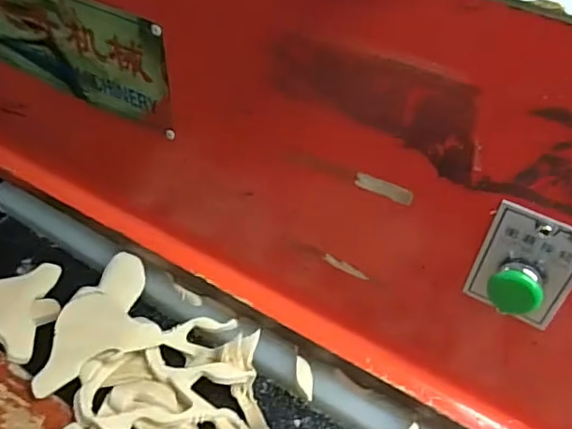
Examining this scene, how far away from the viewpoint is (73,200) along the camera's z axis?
0.628 m

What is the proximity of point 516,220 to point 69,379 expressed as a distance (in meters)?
0.426

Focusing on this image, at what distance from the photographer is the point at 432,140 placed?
13.00 inches

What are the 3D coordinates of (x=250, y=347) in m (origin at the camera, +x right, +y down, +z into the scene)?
(-0.034, 0.132, 0.533)

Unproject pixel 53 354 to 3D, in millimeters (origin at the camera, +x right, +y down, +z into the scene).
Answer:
(-223, 136, 529)

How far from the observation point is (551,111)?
27.6 centimetres

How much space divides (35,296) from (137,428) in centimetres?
20.4

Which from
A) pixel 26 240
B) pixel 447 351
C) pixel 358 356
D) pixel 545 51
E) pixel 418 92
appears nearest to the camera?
pixel 545 51

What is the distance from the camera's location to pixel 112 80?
1.530 feet

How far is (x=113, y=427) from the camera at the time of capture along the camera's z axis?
0.477 m

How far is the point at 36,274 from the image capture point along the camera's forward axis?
0.617 meters

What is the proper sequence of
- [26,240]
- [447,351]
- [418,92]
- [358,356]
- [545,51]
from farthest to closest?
[26,240]
[447,351]
[358,356]
[418,92]
[545,51]

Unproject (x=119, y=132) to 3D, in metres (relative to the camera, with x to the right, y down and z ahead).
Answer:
(-0.184, -0.090, 0.616)

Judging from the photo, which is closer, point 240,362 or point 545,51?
point 545,51

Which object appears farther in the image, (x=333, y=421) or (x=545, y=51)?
(x=333, y=421)

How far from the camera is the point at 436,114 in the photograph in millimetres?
319

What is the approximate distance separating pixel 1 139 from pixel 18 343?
0.780 ft

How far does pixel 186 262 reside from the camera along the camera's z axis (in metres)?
0.568

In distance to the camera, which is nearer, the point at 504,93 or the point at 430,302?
the point at 504,93

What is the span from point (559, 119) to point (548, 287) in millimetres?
120

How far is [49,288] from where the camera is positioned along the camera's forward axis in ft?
2.021

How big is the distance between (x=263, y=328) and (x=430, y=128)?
0.969 feet

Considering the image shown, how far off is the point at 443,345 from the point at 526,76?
38.8 cm
